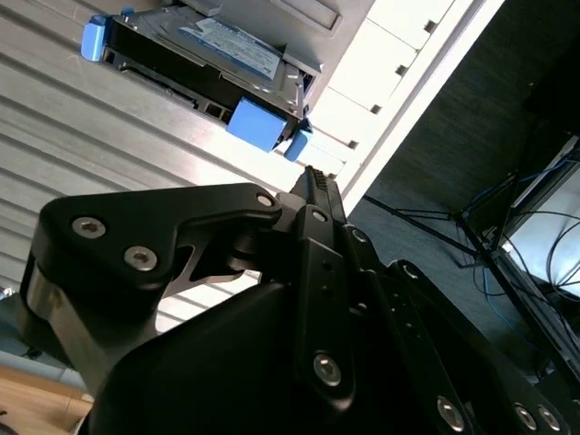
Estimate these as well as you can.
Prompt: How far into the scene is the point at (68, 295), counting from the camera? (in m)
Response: 0.072 metres

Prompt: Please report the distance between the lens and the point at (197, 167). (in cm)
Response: 36.7 centimetres

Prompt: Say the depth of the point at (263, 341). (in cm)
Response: 7.2 centimetres

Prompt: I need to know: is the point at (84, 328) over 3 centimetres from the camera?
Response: Yes

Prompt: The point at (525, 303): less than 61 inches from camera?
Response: Yes

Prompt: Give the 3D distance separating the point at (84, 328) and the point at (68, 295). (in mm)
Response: 8 millimetres

